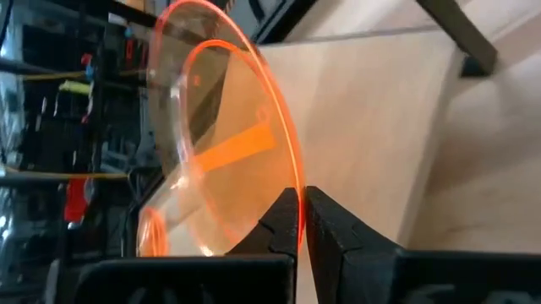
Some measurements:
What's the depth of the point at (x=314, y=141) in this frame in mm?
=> 166
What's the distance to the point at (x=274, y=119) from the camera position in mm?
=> 136
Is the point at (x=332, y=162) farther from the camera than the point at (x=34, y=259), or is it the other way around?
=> point at (x=34, y=259)
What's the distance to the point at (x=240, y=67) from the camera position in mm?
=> 148
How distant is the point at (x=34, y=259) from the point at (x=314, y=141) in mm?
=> 3557
